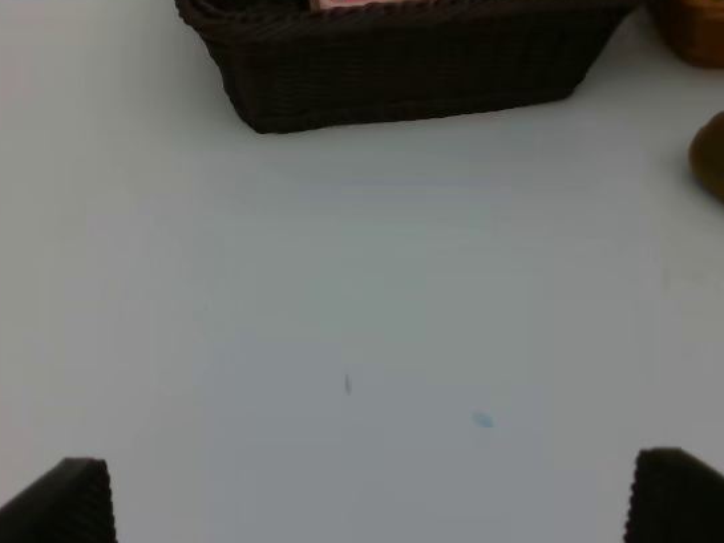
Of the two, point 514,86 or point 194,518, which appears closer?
point 194,518

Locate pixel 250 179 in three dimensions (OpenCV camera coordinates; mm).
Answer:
(-72, -59, 518)

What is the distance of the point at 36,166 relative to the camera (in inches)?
20.22

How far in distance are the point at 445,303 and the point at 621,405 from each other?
109 millimetres

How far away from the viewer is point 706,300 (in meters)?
0.47

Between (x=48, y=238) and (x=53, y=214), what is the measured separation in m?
0.02

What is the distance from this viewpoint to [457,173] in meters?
0.53

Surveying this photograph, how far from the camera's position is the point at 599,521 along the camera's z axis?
1.260ft

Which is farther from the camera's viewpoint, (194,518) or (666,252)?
(666,252)

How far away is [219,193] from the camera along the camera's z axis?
509 mm

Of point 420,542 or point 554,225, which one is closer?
point 420,542

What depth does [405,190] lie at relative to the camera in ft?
1.71

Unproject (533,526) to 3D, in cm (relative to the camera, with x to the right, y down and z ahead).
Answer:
(8.1, 12.0, 38.1)

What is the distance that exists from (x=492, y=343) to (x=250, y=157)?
8.01 inches

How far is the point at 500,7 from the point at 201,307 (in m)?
0.24

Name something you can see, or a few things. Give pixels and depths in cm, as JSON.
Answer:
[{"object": "dark basket", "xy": [409, 67], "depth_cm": 51.1}]

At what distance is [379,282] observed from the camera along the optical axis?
472mm

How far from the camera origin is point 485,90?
0.55 metres
